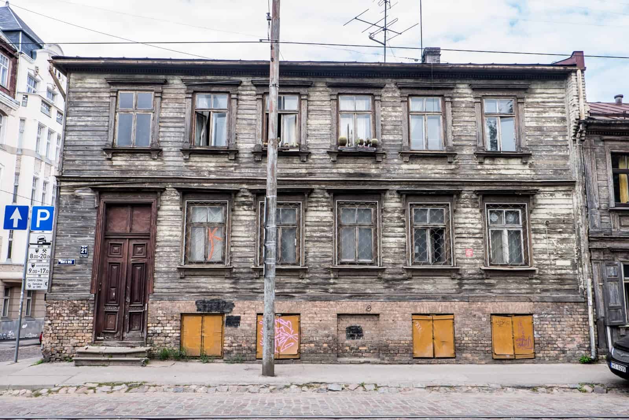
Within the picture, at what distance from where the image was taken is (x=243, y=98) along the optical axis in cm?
1316

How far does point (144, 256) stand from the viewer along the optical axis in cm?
1259

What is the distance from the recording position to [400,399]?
8.68 m

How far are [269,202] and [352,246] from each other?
3.20m

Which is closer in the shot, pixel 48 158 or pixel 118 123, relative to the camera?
pixel 118 123

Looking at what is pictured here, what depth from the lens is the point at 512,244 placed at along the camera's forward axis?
1287 centimetres

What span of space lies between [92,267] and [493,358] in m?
10.5

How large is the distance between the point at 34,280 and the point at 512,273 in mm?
11940

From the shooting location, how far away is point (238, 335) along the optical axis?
40.0ft

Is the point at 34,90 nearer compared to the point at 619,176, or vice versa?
the point at 619,176

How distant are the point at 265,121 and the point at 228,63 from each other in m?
1.81

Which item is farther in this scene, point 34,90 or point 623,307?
point 34,90

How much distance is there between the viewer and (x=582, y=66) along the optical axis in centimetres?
1323

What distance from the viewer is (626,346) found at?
383 inches

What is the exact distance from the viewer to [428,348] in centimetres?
1230

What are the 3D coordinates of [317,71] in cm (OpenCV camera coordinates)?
(7, -378, 1318)

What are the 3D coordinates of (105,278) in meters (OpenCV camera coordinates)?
(-5.41, 1.78, 12.50)

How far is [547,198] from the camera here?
12914 mm

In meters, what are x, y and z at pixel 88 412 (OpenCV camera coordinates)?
(-3.52, 3.15, 7.52)

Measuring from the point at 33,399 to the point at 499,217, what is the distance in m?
11.3

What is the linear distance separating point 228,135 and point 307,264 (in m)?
4.05
